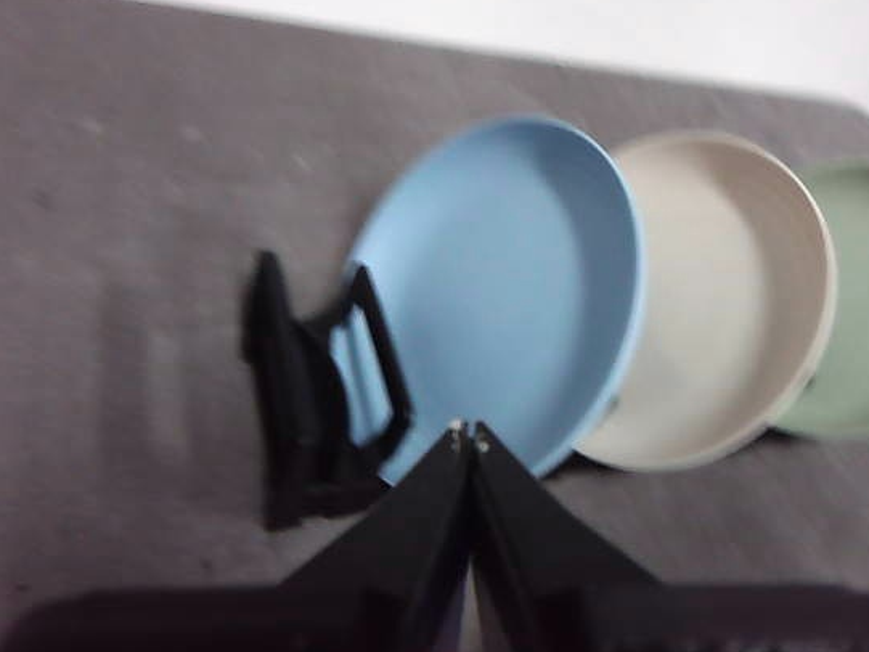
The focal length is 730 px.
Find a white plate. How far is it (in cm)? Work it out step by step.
Location: (742, 275)
Edges: (694, 464), (735, 139)
Size in the image = sqrt((735 - 694)^2 + (464 - 139)^2) = 328 px
Actual size: about 18.5 cm
Depth = focal length * actual size / size in the image = 730 * 18.5 / 328 = 41.2 cm
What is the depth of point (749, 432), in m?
0.361
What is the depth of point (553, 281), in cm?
36.9
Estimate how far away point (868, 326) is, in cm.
49.4
